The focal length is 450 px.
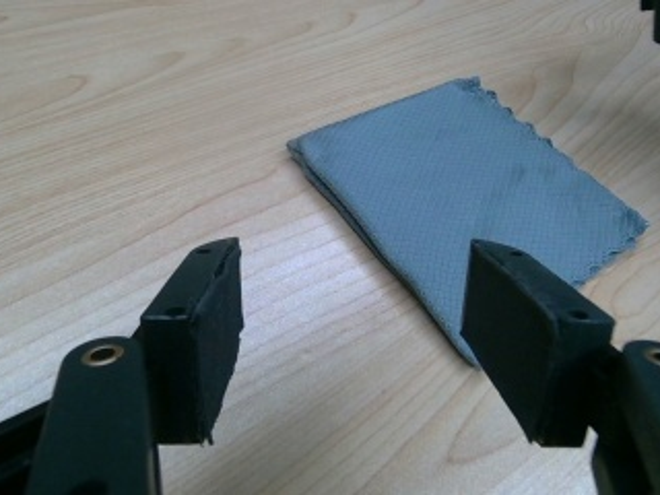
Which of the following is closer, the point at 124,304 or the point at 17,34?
the point at 124,304

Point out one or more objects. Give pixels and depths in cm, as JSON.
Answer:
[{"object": "cloth", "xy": [479, 186], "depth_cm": 20.7}]

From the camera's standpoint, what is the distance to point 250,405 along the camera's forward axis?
0.450 feet

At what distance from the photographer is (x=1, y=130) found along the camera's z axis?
180mm

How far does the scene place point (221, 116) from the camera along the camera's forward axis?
8.23 inches

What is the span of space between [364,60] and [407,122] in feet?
0.20

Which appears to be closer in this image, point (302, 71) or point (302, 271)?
point (302, 271)

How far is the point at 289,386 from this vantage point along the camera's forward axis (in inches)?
5.62

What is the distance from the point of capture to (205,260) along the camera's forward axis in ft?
0.29

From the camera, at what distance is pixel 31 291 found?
144 millimetres

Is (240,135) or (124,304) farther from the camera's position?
(240,135)

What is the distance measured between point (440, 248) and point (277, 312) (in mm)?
70

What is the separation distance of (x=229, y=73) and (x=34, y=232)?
124 millimetres

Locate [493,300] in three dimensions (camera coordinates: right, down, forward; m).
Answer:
(0.032, 0.010, 0.089)

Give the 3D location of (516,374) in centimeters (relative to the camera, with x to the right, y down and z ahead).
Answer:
(3.3, 2.3, 8.1)

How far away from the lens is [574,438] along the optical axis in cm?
7.5

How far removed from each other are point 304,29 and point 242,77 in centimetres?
6.3

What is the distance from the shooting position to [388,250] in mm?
171
